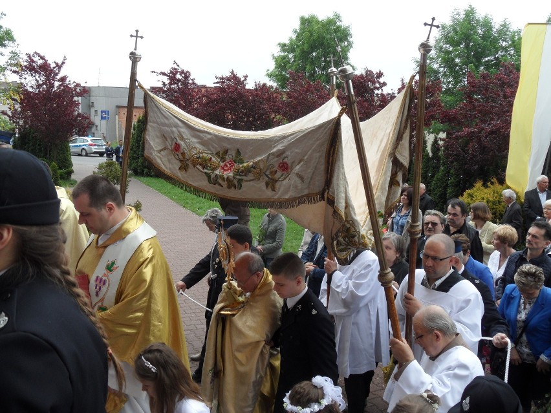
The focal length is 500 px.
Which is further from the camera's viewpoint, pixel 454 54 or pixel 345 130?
pixel 454 54

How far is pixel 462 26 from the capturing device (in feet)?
103

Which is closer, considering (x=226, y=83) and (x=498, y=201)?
(x=498, y=201)

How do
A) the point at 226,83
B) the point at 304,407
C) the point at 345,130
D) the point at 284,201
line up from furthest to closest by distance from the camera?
1. the point at 226,83
2. the point at 345,130
3. the point at 284,201
4. the point at 304,407

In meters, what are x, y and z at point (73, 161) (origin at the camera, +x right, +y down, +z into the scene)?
(-15.53, -3.48, 38.50)

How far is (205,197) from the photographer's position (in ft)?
12.1

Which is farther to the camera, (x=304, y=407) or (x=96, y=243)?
(x=96, y=243)

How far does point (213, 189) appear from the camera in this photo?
3629 mm

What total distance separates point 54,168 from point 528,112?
15.5m

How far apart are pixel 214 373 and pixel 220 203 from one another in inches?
54.9

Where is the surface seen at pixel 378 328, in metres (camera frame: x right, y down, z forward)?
(1.02, 1.21, 4.97)

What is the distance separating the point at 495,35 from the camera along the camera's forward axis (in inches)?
1233

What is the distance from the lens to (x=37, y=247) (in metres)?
1.41

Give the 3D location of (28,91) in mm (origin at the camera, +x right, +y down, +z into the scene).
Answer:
(-11481, -5357, 23312)

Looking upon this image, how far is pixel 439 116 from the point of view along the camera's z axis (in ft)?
48.8

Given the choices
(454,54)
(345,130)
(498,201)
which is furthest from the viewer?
(454,54)

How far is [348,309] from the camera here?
15.2 feet

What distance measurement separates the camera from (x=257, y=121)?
61.7 feet

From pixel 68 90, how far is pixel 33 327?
25.1m

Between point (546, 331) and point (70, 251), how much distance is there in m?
4.50

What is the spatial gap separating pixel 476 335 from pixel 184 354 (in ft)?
7.25

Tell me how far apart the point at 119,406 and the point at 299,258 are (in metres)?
1.63

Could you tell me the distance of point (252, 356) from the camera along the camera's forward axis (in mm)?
3947
